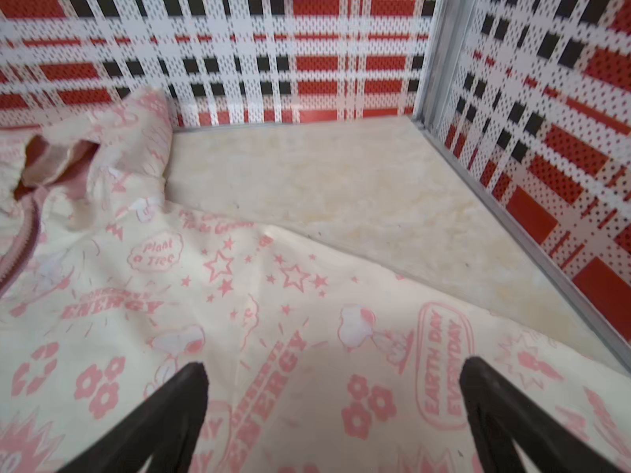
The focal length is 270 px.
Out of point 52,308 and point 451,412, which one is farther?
point 52,308

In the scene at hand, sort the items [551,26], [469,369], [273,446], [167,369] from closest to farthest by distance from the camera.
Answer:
1. [469,369]
2. [273,446]
3. [167,369]
4. [551,26]

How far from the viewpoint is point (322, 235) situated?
276 millimetres

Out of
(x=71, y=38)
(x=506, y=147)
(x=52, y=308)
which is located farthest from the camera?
(x=71, y=38)

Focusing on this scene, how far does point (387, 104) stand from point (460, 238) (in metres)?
0.309

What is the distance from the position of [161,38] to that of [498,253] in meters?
0.509

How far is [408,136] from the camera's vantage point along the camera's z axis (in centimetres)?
43.7

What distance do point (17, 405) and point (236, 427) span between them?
0.138 m

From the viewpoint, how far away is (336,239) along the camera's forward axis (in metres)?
0.273

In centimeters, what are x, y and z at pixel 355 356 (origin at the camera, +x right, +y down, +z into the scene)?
(2.8, 7.5, 17.7)

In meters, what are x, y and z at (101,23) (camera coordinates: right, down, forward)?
(-0.286, -0.267, 0.369)

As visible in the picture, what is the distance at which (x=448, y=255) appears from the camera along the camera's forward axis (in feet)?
0.838

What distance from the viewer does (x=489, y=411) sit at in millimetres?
79

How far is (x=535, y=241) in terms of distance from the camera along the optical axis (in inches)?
12.15

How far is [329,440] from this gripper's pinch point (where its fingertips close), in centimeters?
7.1

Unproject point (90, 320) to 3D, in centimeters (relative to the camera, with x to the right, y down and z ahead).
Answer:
(-16.3, 5.7, 20.3)

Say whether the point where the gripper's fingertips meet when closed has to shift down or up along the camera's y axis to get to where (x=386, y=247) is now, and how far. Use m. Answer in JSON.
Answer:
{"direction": "up", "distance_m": 0.040}

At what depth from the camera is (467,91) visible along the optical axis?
0.385 metres

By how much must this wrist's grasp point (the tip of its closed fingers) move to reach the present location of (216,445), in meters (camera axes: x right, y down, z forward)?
(-0.057, 0.052, 0.047)

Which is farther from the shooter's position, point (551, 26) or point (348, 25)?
point (348, 25)

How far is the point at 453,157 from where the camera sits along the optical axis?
0.430m

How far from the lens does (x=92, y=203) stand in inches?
11.53

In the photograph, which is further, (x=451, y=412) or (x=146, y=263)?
(x=146, y=263)

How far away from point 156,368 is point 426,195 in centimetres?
31.0

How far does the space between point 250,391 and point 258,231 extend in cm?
14.3

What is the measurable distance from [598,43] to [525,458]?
31.7 cm

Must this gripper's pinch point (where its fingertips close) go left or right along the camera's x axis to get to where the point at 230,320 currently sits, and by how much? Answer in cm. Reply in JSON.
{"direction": "left", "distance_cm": 6.8}
